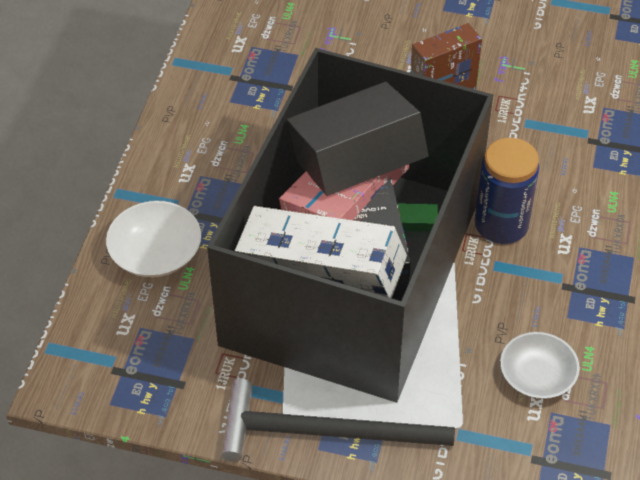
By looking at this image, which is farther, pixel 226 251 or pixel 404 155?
pixel 404 155

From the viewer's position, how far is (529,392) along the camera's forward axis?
6.192 feet

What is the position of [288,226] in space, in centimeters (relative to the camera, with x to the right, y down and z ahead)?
(-4.0, -1.7, 181.2)

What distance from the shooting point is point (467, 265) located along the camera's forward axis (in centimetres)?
203.0

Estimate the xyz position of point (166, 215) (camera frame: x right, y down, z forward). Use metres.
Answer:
(-0.224, -0.036, 2.067)

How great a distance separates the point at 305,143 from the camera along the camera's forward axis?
1.865 metres

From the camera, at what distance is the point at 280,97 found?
2.238m

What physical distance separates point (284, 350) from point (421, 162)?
380 mm

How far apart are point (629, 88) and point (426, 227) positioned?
44.7 centimetres

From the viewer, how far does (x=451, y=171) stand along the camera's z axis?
2.073 m

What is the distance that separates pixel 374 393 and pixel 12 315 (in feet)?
3.548

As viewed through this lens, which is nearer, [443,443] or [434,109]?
[443,443]

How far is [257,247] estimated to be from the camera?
5.933ft

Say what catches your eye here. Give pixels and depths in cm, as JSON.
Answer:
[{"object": "box", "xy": [326, 248], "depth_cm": 177.7}]

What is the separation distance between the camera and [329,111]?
191.0 centimetres

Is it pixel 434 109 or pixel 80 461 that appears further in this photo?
pixel 80 461

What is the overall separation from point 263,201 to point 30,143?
3.987 feet

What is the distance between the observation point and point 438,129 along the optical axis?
79.34 inches
